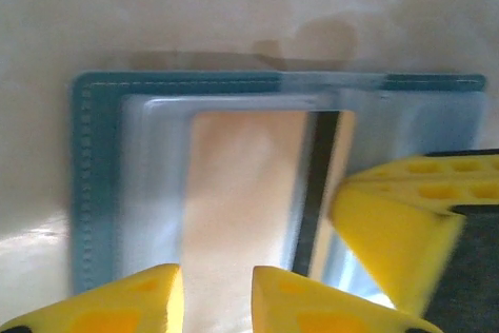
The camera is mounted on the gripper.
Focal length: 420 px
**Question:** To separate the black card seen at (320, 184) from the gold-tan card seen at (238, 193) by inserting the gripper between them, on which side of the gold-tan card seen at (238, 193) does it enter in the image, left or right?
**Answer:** right

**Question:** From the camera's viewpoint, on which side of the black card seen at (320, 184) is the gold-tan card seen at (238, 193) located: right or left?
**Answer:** left

